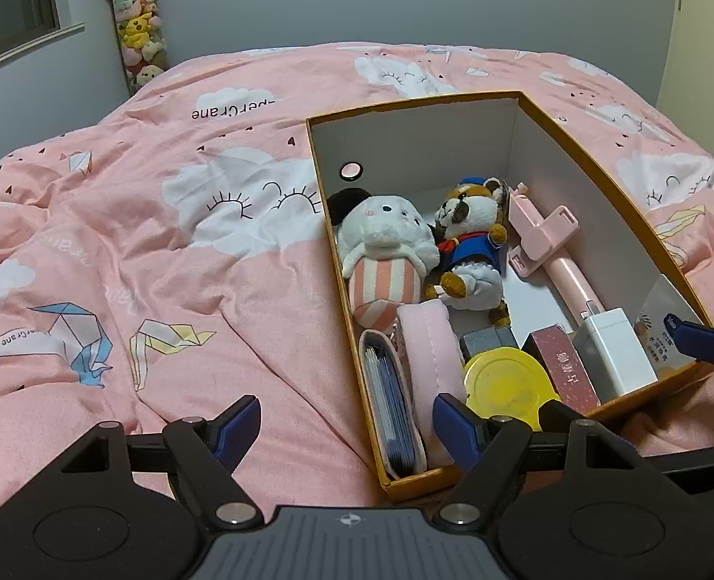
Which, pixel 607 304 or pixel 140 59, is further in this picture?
pixel 140 59

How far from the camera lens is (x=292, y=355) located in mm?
286

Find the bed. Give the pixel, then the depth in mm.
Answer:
(143,257), 352 mm

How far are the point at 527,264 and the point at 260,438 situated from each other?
0.26 meters

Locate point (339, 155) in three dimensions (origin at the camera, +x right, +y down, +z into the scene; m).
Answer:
(-0.016, -0.128, 0.347)

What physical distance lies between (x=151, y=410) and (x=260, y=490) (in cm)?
10.8

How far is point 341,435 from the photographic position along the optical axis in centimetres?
24.2

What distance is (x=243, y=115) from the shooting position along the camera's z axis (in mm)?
574

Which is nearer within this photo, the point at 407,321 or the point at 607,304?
the point at 407,321

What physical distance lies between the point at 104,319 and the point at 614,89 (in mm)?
1355

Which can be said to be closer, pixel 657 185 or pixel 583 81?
pixel 657 185

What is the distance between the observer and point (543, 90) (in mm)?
804

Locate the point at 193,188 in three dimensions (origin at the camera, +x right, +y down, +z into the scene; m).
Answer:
(-0.182, -0.116, 0.391)

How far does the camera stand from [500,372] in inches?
7.05

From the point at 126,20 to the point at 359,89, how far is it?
6.013 feet

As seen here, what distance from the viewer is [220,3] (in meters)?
1.54

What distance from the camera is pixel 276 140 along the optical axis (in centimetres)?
45.5

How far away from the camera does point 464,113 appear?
1.098 ft
